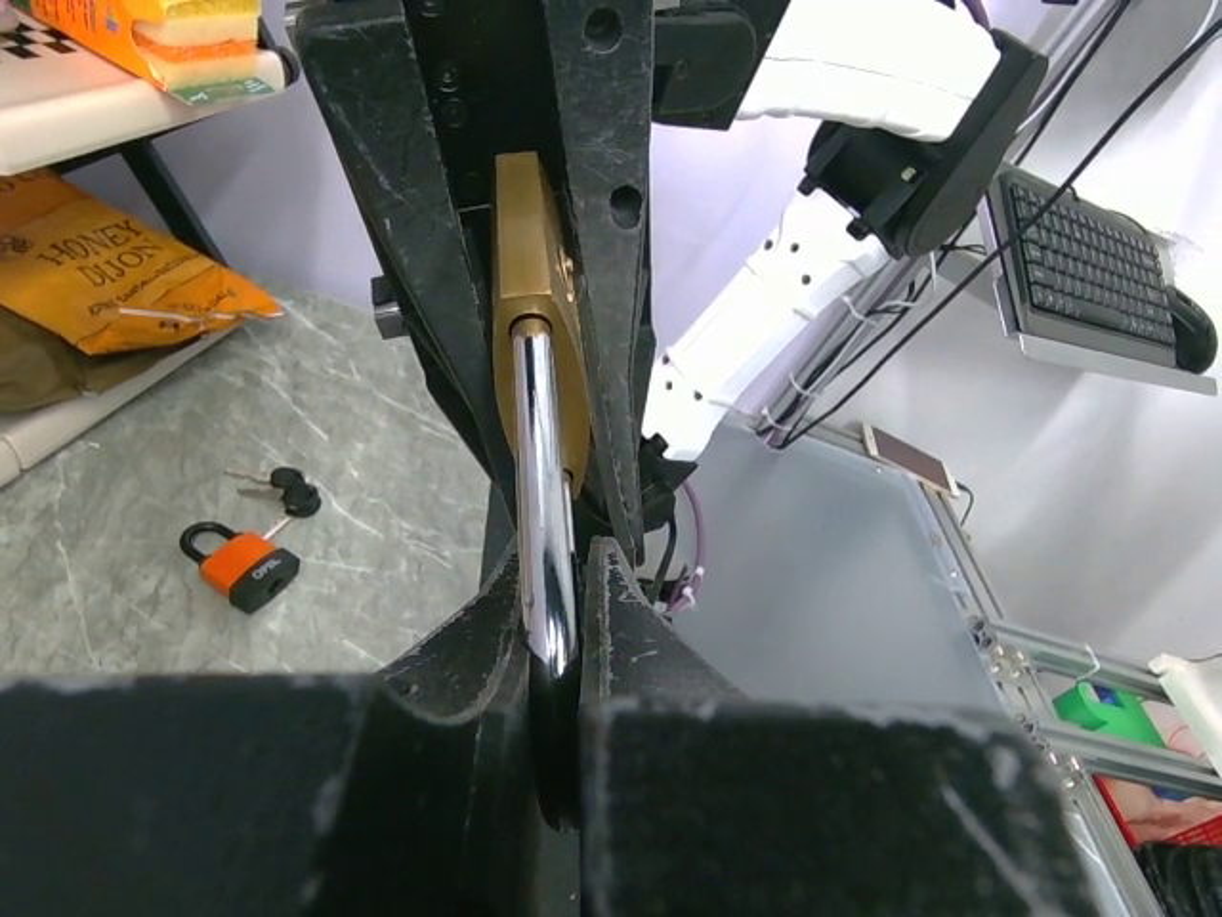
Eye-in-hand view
1. Judging by the image, how wide do you think the padlock at column 249, row 568 is? Reply in plain English.
Width-wise, the padlock at column 249, row 568 comes in at 42 millimeters.
2. What depth would a depth sensor at the camera report for the padlock at column 249, row 568? Reply in plain English.
From the look of it, the padlock at column 249, row 568 is 466 millimeters from the camera.
